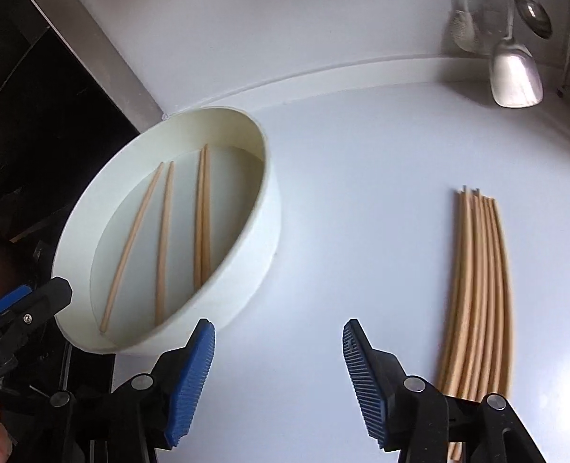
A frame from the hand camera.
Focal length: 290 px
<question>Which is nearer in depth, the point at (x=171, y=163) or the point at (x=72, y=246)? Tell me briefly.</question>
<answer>The point at (x=72, y=246).</answer>
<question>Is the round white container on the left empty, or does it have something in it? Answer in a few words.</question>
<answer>It has wooden sticks in it</answer>
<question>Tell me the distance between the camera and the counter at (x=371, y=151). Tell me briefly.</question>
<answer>Approximately 0.304 m.</answer>
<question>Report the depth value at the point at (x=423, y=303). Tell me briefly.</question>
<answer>0.204 m, roughly.</answer>
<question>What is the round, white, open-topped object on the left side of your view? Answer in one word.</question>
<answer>Bowl</answer>
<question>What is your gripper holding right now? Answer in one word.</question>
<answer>Nothing</answer>
